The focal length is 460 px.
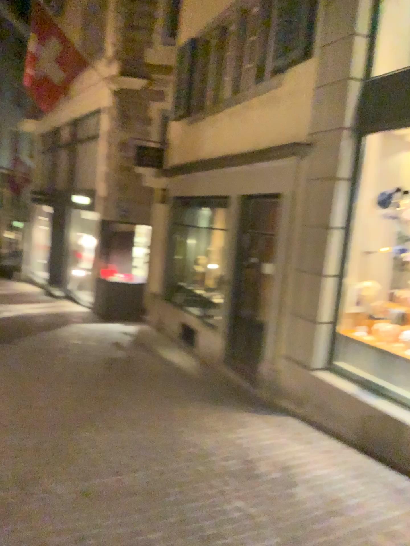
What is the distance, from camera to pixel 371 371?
14.2 ft

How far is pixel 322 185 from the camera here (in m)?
4.61

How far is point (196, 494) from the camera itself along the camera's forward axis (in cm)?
309

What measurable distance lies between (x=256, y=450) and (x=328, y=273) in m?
1.82

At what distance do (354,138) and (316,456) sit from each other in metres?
2.89

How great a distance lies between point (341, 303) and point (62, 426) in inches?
114

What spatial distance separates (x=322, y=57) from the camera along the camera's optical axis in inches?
181

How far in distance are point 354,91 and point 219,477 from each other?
3.59 meters

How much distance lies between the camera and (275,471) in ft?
11.4

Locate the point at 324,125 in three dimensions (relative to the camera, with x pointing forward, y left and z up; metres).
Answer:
(4.59, -1.20, 1.41)

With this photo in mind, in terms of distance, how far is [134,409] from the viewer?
4.60m

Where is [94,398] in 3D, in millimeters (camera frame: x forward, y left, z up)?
(4840, 1158, -1387)

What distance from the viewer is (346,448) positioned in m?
3.98

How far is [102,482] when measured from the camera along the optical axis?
3195 mm

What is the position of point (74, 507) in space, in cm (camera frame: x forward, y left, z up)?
(287, 81, -150)

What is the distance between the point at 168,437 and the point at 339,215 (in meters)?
2.59

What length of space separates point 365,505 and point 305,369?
68.0 inches

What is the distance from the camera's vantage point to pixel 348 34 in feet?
14.4
